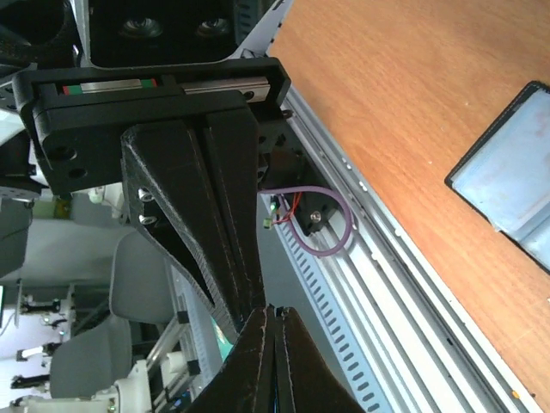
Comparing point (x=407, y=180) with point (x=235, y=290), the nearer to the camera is point (x=235, y=290).
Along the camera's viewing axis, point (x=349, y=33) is 17 in out.
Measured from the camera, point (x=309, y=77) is 20 in away.
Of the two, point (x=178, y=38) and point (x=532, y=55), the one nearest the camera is point (x=178, y=38).
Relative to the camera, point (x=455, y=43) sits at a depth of 13 in.
